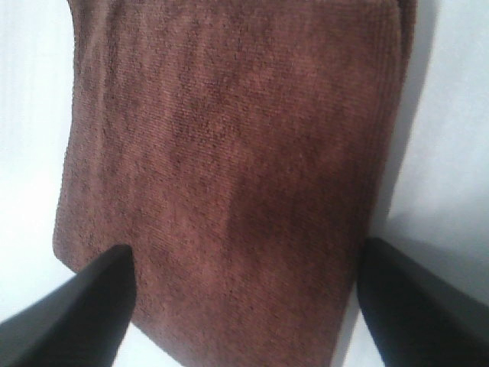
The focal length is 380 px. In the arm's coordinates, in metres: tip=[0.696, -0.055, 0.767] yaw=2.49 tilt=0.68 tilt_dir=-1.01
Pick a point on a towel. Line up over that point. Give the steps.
Towel: at (230, 169)
Going straight down, the gripper lands at: (267, 257)
Offset right in the picture ≈ -0.016 m
Offset up in the picture ≈ 0.029 m
Picture right, in the arm's axes = (cos(yaw), sin(yaw)) = (cos(2.49), sin(2.49)) = (-0.795, 0.606)
Picture up, in the arm's axes = (-sin(yaw), cos(yaw)) = (-0.606, -0.795)
Move = offset right × picture right + offset up × picture up = -0.016 × (-0.795, 0.606) + 0.029 × (-0.606, -0.795) = (-0.005, -0.033) m
Target = tip + move = (0.696, -0.055) + (-0.005, -0.033) = (0.691, -0.088) m
Distance to move = √((-0.005)² + (-0.033)²) = 0.033 m
Lined up already (within 0.02 m)? 0.033 ≥ 0.02, so no
